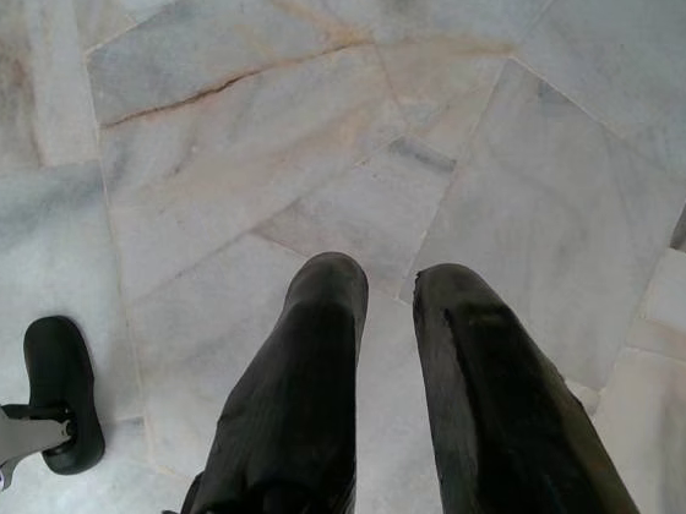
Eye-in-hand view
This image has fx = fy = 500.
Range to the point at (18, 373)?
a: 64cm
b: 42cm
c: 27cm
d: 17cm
a: 64cm
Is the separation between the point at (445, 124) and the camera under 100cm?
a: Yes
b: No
a: Yes
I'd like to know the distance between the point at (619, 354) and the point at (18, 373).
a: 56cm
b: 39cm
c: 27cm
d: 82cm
d: 82cm
